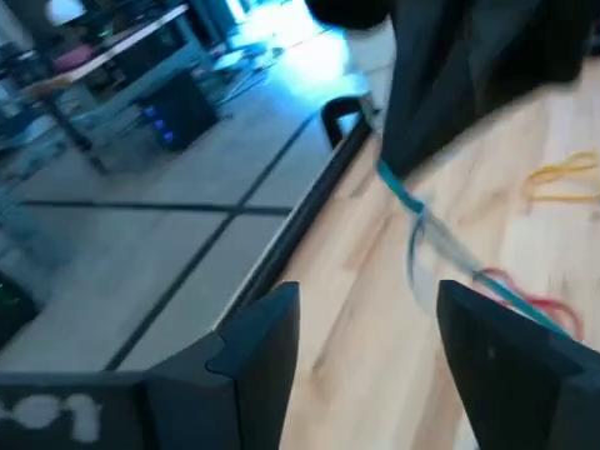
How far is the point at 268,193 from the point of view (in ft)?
7.691

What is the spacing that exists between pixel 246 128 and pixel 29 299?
5.940ft

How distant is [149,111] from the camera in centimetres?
319.6

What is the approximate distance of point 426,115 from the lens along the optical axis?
0.123 metres

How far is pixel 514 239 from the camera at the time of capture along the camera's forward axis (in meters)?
0.364

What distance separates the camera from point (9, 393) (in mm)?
37

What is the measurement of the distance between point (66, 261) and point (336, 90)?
7.259 feet

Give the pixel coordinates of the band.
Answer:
(414, 231)

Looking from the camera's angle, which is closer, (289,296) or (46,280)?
(289,296)

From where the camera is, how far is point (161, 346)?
176.7 cm

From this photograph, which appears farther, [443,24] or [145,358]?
[145,358]

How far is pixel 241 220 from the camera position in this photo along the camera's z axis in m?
2.249

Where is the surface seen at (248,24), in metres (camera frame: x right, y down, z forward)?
(-0.616, -2.422, 4.967)

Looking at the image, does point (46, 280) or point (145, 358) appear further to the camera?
point (46, 280)

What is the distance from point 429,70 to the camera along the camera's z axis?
12.9 centimetres

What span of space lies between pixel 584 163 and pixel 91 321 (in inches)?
89.32

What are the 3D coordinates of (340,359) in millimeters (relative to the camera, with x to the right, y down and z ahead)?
(36, 118, 351)

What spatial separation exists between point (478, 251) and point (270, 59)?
4213mm
